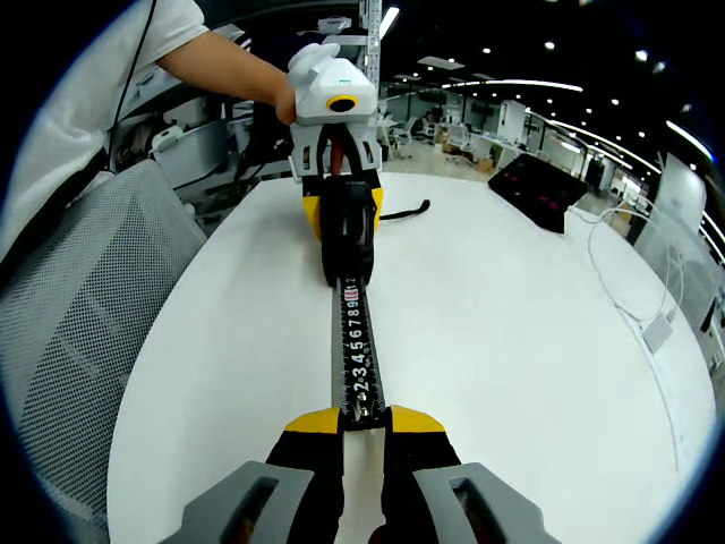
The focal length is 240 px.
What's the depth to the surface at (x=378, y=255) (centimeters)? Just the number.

25.1

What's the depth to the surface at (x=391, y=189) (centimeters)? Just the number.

41.2

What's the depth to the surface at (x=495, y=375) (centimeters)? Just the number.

14.7

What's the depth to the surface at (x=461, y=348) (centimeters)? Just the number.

16.6

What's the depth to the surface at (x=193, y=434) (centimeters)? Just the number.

10.4

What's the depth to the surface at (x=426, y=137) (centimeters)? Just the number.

443.9

